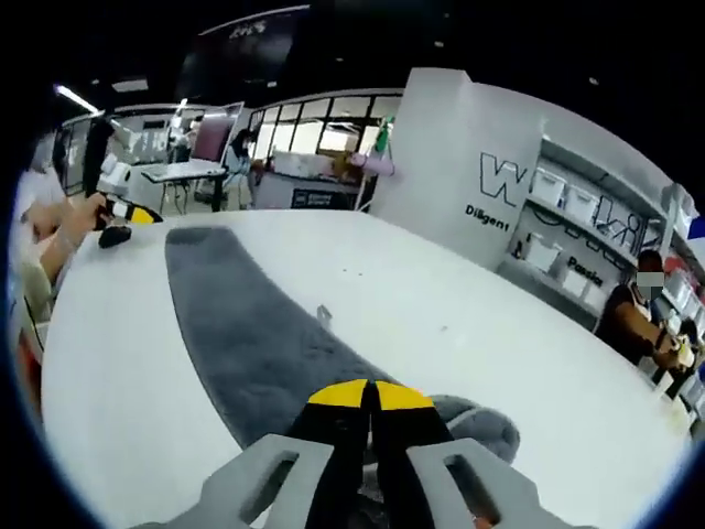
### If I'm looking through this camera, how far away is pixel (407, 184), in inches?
102.4 inches

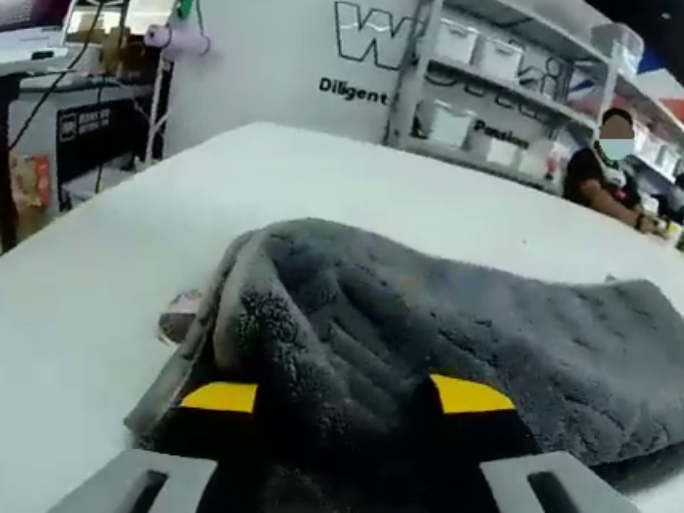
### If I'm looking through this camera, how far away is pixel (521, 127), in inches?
98.6 inches

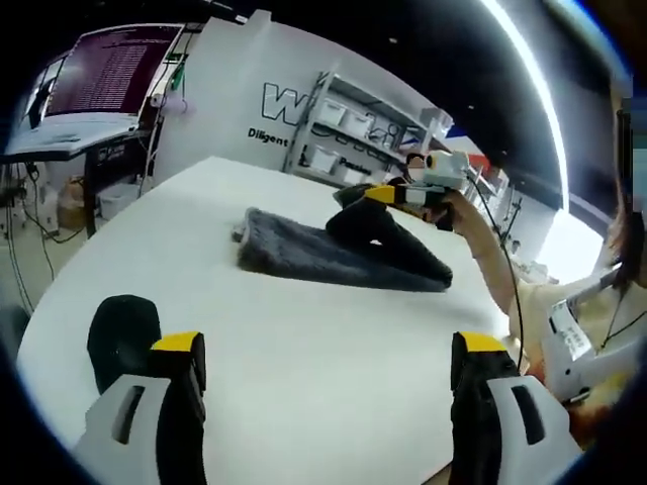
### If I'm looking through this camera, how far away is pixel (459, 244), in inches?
47.4 inches

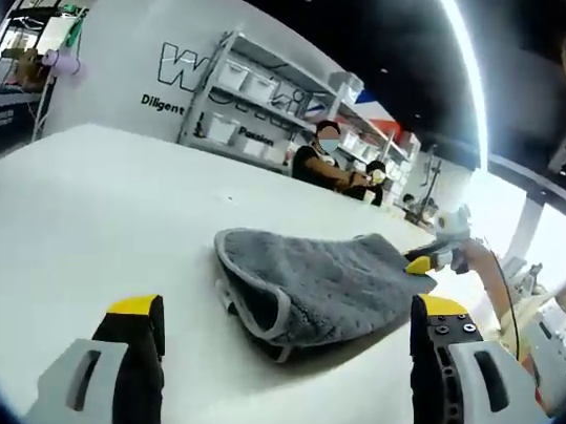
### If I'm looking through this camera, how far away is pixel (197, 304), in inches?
6.3 inches

